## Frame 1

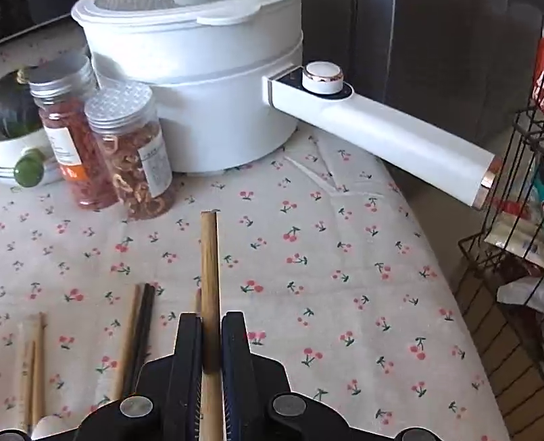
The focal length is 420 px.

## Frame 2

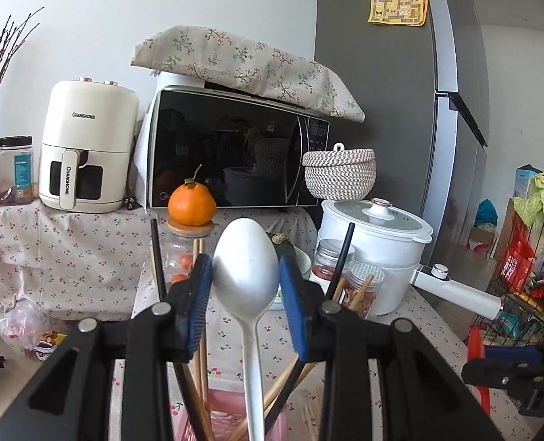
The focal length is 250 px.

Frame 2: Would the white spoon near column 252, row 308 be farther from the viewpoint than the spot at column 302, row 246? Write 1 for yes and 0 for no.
0
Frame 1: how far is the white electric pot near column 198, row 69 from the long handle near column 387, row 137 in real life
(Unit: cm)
16.0
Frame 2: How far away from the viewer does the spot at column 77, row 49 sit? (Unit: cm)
43.6
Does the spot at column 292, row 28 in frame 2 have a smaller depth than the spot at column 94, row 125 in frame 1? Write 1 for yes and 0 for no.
0
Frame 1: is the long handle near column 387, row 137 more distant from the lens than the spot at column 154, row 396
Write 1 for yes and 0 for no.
1
